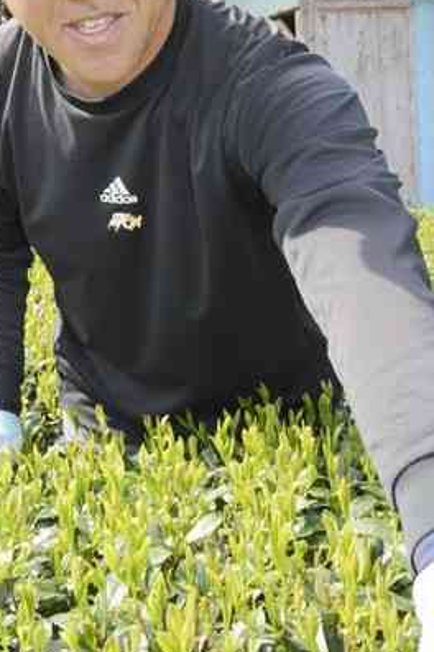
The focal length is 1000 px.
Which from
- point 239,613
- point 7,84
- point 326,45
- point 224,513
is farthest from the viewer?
point 326,45

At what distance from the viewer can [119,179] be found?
2.40 metres

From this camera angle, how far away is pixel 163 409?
8.62 ft

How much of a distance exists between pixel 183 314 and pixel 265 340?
225 millimetres

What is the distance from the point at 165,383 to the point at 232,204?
583 millimetres

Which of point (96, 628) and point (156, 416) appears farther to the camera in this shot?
point (156, 416)

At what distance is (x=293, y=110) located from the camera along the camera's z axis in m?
2.00

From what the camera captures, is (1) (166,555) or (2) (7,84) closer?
(1) (166,555)

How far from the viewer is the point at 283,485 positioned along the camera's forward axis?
6.52ft

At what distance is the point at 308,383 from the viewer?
267cm

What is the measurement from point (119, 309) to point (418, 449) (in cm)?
126

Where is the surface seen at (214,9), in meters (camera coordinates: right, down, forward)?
(-0.01, -0.79, 2.45)

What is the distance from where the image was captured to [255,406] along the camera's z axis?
2579mm

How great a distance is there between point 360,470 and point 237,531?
425mm

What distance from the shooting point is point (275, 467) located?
82.4 inches

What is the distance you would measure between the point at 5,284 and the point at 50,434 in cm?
52

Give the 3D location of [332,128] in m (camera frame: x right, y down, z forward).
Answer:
(0.23, -0.38, 1.93)

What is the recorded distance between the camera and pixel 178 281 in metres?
2.41

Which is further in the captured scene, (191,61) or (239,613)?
(191,61)

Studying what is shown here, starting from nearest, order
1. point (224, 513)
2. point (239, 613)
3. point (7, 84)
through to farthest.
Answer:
point (239, 613), point (224, 513), point (7, 84)

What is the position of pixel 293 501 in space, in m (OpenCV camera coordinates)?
(0.14, 0.33, 1.93)

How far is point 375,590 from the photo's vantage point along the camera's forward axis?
5.36 feet

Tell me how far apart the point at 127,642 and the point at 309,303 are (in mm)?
636
